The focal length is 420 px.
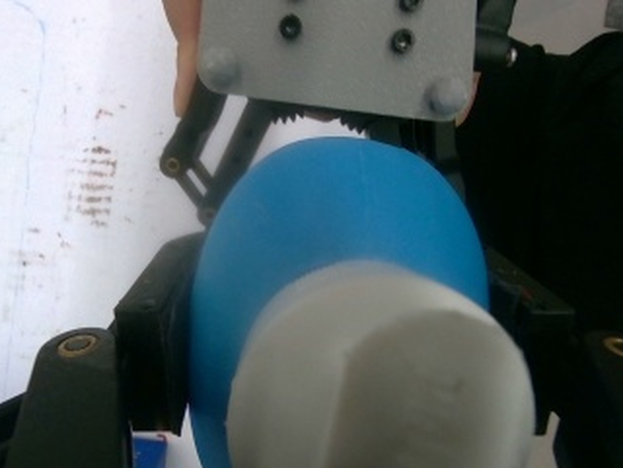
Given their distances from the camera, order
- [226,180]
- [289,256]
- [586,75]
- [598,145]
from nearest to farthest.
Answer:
[289,256], [226,180], [598,145], [586,75]

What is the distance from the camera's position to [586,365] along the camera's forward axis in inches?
2.75

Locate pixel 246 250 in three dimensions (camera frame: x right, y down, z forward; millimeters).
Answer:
(-12, 3, 77)

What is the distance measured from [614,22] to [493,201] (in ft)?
2.891

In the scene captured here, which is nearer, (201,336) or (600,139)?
(201,336)

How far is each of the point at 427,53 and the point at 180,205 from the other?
32.6 cm

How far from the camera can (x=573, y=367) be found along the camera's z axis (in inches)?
2.91

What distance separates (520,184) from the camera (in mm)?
483

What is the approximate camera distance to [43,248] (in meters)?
0.368

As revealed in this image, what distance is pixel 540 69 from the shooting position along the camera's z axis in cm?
50.2

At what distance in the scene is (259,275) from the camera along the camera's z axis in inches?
2.90

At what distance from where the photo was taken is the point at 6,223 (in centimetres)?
36.4

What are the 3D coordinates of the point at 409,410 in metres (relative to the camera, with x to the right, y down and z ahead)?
(0.012, 0.022, 0.054)

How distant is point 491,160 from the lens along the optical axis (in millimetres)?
492

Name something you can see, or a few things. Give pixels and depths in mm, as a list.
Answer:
- white cap [384,375]: 53 mm

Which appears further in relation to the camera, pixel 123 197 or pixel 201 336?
pixel 123 197

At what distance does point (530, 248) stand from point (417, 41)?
1.468ft

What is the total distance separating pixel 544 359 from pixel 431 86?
0.057m
